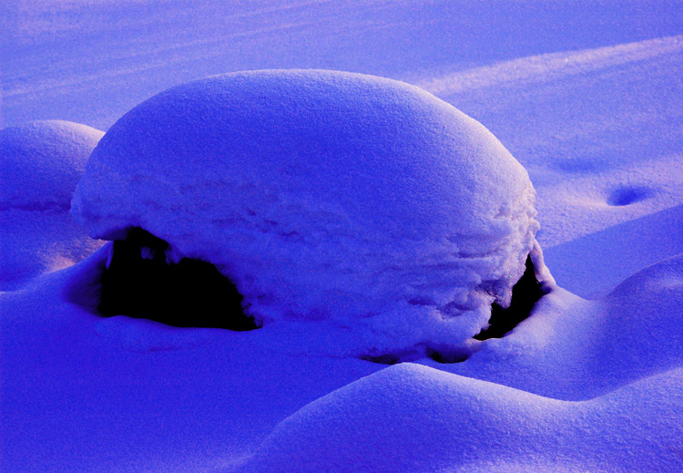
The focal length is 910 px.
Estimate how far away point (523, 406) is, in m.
1.922
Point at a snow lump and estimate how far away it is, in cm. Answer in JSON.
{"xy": [323, 205], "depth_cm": 229.3}
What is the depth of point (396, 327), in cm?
227.1
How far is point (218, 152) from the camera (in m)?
2.382
